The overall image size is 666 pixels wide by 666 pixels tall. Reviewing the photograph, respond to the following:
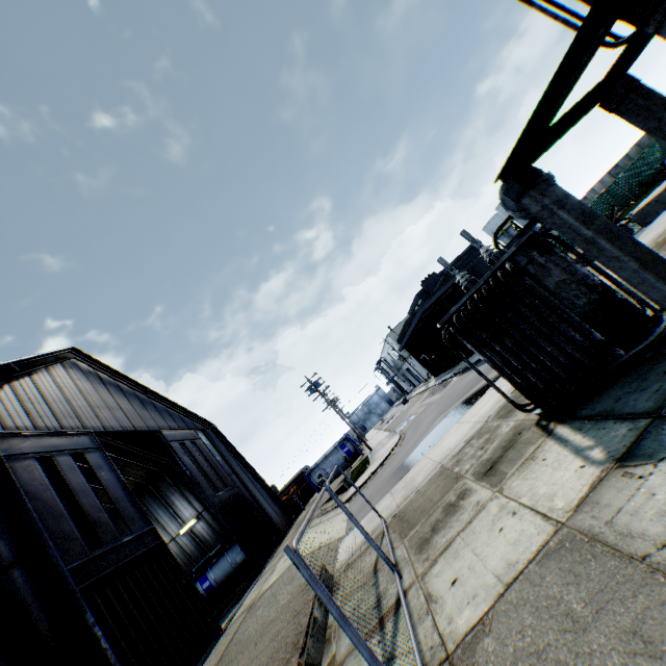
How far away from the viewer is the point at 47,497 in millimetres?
11500

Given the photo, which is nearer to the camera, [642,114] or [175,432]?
[642,114]

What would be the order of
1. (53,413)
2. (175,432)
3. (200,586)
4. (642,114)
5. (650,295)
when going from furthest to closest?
(200,586) → (175,432) → (53,413) → (642,114) → (650,295)

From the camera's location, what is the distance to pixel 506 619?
3631 mm

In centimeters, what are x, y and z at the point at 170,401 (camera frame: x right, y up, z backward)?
(-1263, -529, -2583)

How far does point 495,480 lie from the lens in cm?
651

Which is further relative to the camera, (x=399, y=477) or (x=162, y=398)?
(x=162, y=398)

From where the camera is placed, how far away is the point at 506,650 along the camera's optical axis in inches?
131

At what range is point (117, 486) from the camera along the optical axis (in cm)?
1461

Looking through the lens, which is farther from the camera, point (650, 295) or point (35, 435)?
point (35, 435)

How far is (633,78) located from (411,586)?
859 cm

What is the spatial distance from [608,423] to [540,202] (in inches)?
138

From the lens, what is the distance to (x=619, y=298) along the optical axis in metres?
6.12

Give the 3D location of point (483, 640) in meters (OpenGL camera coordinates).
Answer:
(1.65, -3.37, -3.65)

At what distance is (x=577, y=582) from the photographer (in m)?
3.32

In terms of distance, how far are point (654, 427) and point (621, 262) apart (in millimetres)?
2133

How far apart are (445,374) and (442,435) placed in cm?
2314

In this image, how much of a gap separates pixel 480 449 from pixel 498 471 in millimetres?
2008

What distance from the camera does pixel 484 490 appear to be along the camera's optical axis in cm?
654

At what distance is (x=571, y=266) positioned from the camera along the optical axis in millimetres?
6309

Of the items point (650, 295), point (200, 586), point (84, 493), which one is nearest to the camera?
point (650, 295)

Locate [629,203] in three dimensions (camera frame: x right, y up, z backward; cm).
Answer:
(2569, 1124, -2889)

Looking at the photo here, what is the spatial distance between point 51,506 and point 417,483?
12414 mm
